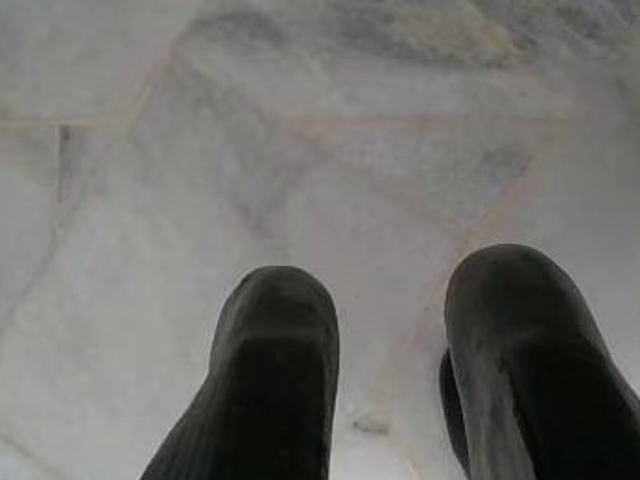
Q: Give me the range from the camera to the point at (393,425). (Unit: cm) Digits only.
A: 64.2
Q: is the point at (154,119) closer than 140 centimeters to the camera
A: yes
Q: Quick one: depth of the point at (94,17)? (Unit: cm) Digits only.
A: 69.1
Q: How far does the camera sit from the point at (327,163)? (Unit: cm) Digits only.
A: 65.7
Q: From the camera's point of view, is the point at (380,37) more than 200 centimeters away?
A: no
